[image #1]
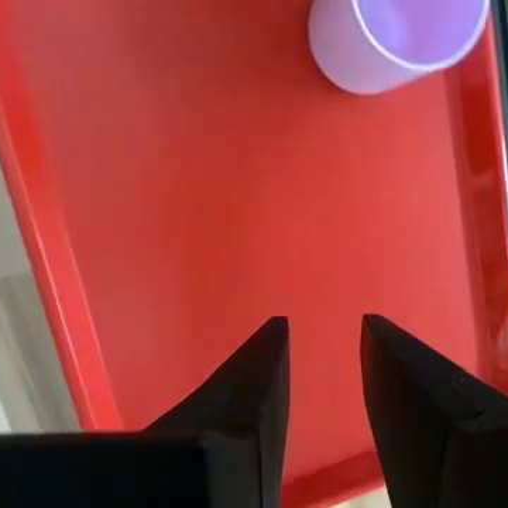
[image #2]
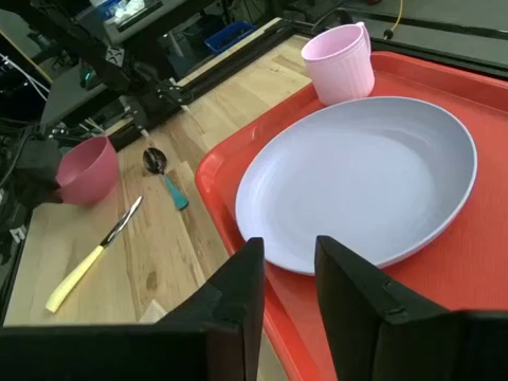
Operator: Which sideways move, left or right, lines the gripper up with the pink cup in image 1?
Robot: right
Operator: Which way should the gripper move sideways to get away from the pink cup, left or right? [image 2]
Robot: left
